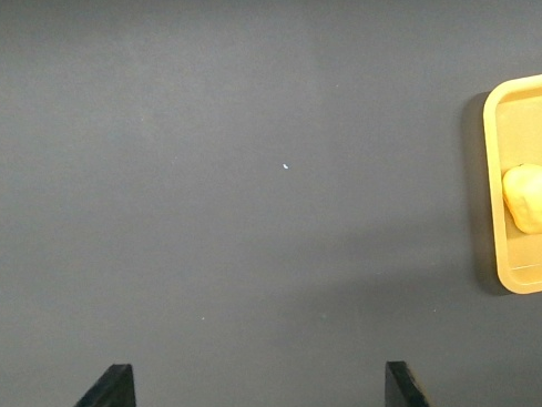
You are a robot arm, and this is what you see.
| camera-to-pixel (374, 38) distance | 511 mm |
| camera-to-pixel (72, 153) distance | 533 mm |
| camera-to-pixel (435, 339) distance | 553 mm |
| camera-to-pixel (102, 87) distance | 523 mm |
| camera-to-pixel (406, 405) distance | 117 mm |
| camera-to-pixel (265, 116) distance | 524 mm |
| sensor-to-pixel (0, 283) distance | 554 mm |
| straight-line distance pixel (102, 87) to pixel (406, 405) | 509 mm |
